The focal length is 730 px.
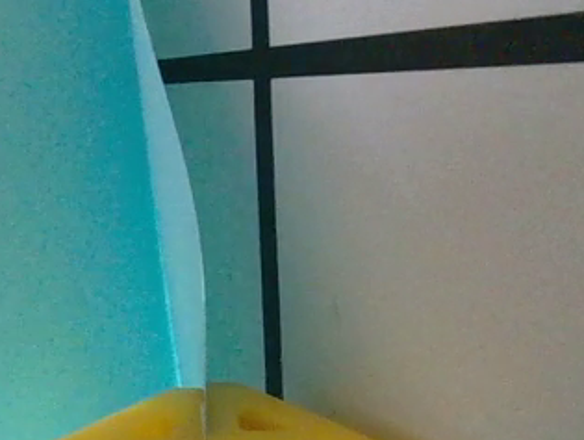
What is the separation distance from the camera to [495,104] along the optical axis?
2.65 inches

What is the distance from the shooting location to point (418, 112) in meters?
0.07

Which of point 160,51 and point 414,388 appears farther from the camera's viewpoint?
point 160,51

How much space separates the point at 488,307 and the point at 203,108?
5.3 cm

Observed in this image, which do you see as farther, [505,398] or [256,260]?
[256,260]

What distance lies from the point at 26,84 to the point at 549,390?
7.9 centimetres

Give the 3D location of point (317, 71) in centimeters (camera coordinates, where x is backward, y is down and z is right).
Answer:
(-8.6, -1.7, 0.3)

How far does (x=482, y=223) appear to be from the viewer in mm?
71

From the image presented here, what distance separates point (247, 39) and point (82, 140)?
31mm

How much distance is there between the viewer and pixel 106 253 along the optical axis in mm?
111

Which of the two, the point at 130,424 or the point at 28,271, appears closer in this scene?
the point at 130,424

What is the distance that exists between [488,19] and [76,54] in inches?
2.52

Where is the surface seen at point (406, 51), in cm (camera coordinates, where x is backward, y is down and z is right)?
(-7.5, -1.7, 1.1)

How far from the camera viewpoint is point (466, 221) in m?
0.07

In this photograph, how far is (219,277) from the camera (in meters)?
0.11

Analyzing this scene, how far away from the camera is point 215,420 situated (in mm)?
81

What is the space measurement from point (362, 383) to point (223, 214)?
0.03 meters

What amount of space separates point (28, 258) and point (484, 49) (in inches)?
2.83

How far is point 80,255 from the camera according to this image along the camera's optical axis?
109 millimetres

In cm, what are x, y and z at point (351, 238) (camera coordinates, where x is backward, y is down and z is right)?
(-8.6, 0.2, 0.7)

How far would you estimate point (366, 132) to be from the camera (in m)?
0.08
